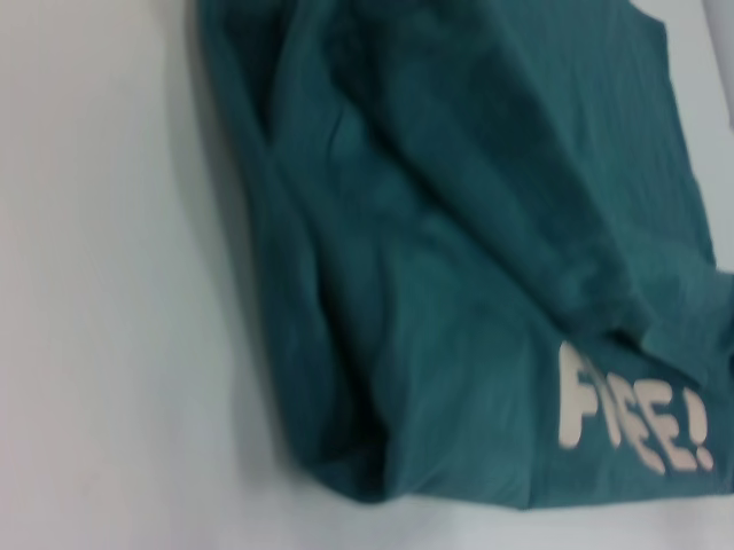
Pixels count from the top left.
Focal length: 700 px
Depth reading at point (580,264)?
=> 30.2 centimeters
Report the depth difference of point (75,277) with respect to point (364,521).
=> -5.5 centimeters
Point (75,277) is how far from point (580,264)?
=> 20.9 centimeters
